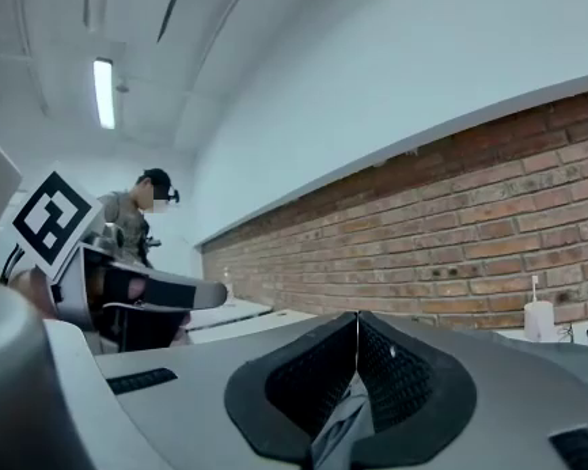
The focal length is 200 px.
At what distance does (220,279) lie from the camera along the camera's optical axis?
261.6cm

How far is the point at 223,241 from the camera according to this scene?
2.501 m

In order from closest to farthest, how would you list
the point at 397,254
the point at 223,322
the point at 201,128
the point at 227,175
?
the point at 397,254, the point at 223,322, the point at 227,175, the point at 201,128

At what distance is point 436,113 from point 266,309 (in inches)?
59.50

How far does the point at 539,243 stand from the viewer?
12.15 inches

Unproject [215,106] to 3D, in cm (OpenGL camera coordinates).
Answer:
(-113.3, 164.3, -248.8)

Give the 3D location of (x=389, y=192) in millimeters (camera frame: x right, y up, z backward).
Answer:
(371, 170, -738)

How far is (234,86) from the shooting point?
213.5cm

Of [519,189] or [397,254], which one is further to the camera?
[397,254]

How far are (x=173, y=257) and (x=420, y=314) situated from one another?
145.95 inches

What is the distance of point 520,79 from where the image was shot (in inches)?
8.82

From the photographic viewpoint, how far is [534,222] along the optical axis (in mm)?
320

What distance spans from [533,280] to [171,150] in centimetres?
466.1

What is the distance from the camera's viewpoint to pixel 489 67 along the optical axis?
0.286 m

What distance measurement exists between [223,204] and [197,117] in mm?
1680

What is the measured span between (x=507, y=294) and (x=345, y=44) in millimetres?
1264

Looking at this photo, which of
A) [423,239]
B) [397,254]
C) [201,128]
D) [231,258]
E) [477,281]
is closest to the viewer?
[477,281]

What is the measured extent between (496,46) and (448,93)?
0.224 metres

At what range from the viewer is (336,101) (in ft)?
2.604

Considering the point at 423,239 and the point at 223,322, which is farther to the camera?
the point at 223,322

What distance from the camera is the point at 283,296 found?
1390 millimetres

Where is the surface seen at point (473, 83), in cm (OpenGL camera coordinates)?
(47.6, 43.5, -33.7)

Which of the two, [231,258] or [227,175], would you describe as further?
[231,258]
